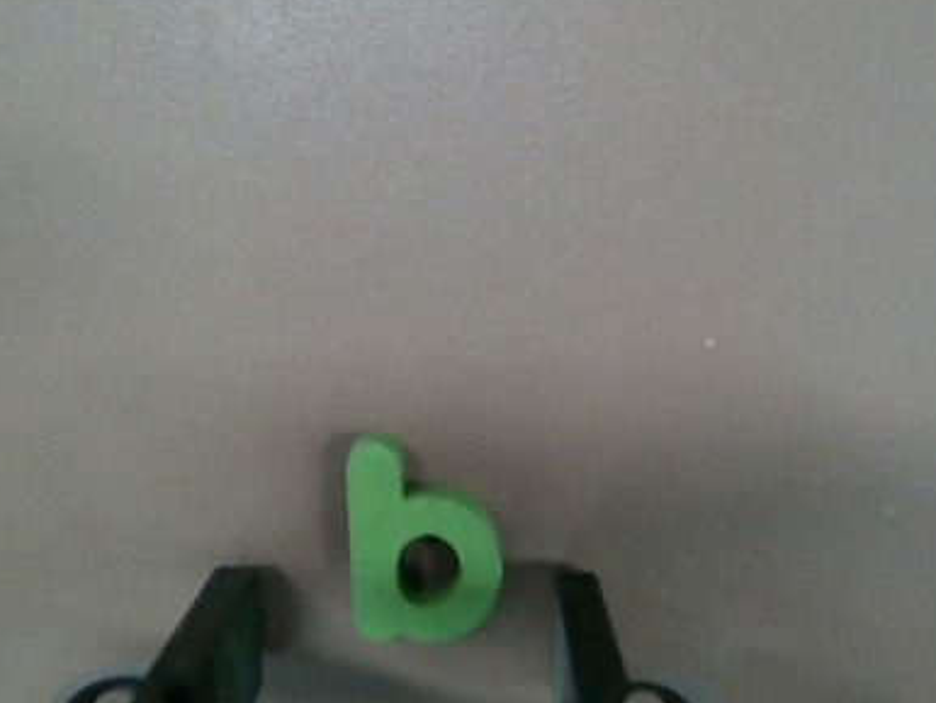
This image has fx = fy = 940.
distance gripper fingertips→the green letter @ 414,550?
1.6 cm
